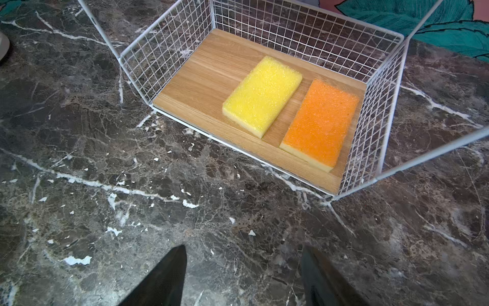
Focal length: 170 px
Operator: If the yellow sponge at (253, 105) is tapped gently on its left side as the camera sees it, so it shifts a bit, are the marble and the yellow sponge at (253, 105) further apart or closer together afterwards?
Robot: further apart
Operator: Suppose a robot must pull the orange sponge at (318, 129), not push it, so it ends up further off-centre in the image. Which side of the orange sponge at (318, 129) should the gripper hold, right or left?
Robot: right
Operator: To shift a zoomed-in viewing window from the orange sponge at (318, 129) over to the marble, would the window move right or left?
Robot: left
